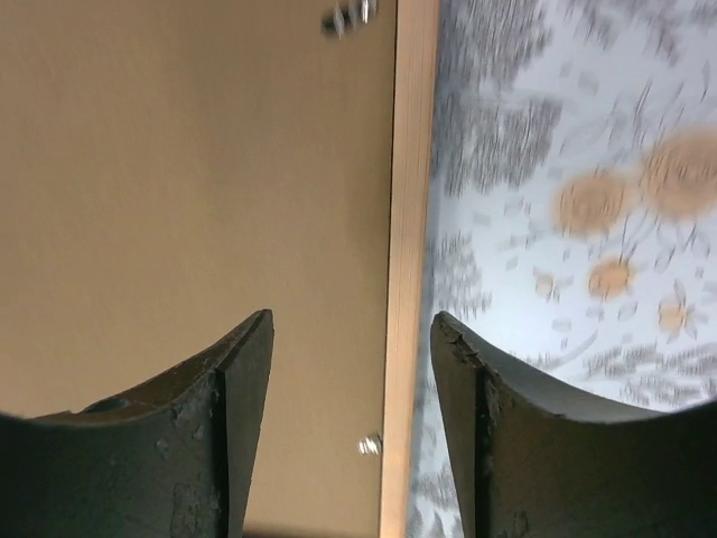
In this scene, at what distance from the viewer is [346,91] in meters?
0.19

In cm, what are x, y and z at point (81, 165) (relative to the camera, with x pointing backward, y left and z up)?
(-21.7, 13.7, 5.3)

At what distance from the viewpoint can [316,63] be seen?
187 mm

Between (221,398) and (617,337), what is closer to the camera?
(221,398)

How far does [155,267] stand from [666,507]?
23.7cm

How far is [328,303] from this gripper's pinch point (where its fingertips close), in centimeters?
8.1

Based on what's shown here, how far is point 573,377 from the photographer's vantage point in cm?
23.0

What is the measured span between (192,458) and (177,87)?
0.576ft

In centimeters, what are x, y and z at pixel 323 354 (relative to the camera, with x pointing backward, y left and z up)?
(-24.2, 1.8, -4.6)

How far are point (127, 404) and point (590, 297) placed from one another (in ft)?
0.68

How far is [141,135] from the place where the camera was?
207 millimetres

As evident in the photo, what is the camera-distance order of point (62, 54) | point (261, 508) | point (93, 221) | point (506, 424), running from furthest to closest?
point (261, 508) > point (93, 221) > point (62, 54) > point (506, 424)

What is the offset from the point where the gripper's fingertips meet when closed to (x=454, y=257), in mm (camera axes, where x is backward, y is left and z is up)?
(-63, -49, 24)

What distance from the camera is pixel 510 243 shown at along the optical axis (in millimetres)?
207

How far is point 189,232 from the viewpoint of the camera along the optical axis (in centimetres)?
22.4

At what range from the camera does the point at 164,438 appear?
6.5 centimetres

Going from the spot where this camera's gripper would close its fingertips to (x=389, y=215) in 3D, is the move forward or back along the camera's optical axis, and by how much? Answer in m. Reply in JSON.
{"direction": "forward", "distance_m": 0.059}

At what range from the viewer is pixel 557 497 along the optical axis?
0.205 feet

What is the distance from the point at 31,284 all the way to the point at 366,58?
0.22 meters

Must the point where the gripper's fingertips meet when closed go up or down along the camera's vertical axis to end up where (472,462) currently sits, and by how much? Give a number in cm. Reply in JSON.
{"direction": "down", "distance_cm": 2.6}

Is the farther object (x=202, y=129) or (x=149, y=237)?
(x=149, y=237)

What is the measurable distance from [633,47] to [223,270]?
20.8 centimetres

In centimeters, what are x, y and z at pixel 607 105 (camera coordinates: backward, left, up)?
(-18.0, -10.4, 6.8)

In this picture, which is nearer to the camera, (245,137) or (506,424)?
(506,424)

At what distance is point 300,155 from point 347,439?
16.7 centimetres

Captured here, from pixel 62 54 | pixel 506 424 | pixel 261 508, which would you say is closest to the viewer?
pixel 506 424

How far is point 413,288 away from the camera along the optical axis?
199mm
